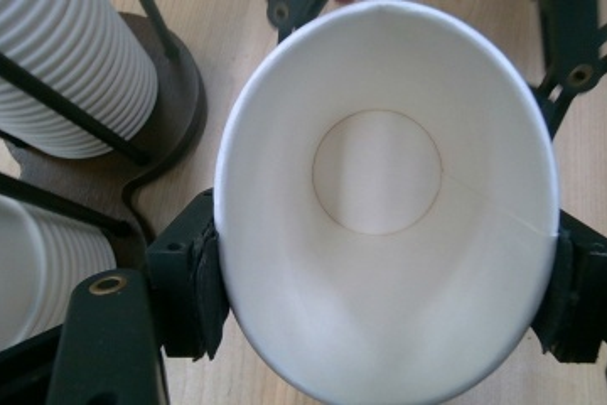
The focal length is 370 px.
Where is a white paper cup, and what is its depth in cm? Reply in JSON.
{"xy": [383, 203], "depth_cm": 11.4}
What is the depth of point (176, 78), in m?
0.201
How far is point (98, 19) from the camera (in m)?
0.146
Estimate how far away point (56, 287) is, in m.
0.132
